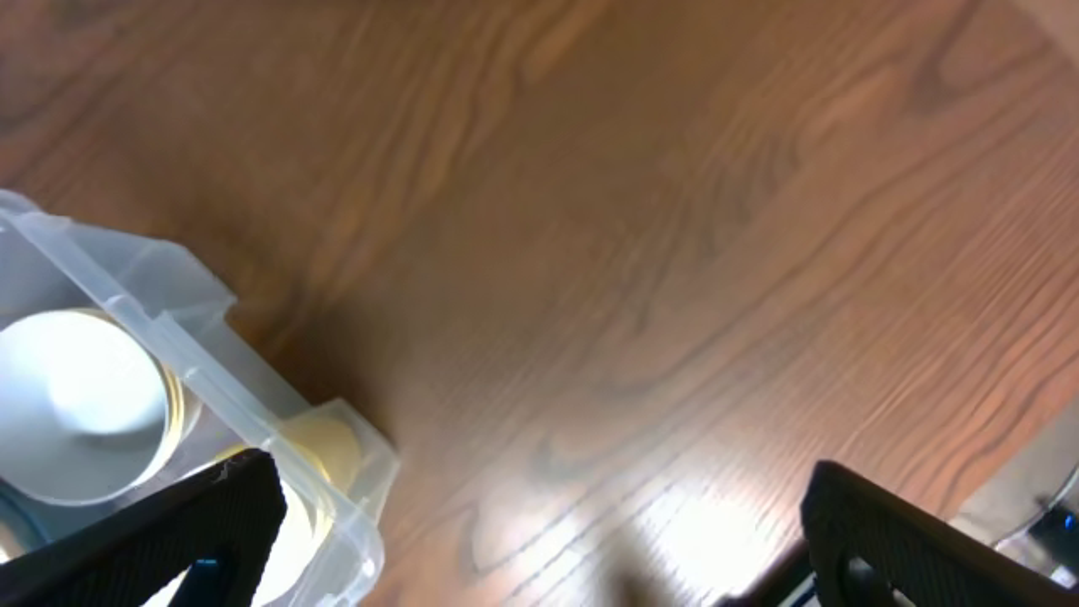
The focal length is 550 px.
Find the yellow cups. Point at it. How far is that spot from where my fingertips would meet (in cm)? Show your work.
Where the fingertips would meet: at (533, 502), depth ~ 9.5 cm
Yellow cups: at (78, 407), depth ~ 37.2 cm
Ahead = object depth - fingertip depth = 37.2 - 9.5 = 27.7 cm
Right of the fingertips ~ -31.3 cm
Down from the fingertips ~ 3.8 cm
Distance = sqrt(ahead**2 + right**2 + down**2) = sqrt(27.7**2 + (-31.3)**2 + 3.8**2) = 42.0 cm
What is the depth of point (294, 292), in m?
0.397
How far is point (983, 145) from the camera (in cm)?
38.3
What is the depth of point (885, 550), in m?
0.073
